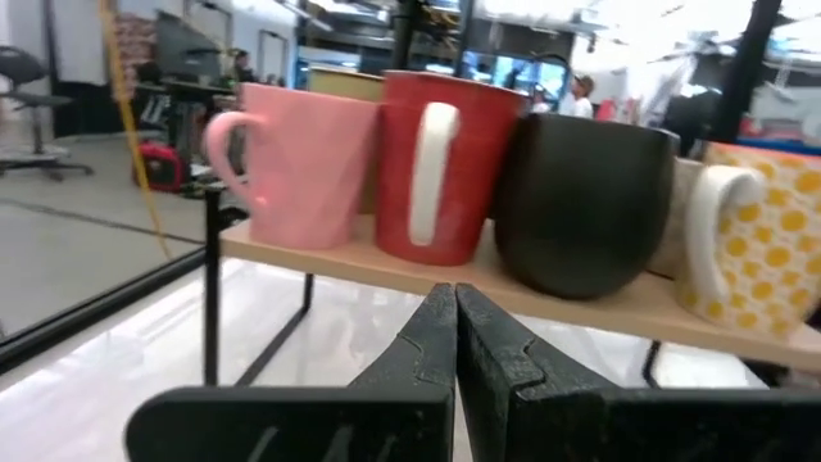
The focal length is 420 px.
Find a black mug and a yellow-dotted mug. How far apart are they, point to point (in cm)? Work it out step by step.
Black mug: pixel (584, 207), depth ≈ 23.5 cm
Yellow-dotted mug: pixel (757, 231), depth ≈ 23.8 cm
Gap in the image plane ≈ 10.3 cm
Depth gap = 23.8 - 23.5 = 0.3 cm
Straight-line distance = sqrt(gap in the image plane^2 + depth gap^2) = sqrt(10.3^2 + 0.3^2) = 10.3 cm
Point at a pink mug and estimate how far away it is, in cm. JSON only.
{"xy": [302, 159], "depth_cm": 26.1}
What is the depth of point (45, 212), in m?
3.03
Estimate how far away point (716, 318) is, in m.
0.26
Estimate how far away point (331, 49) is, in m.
4.86
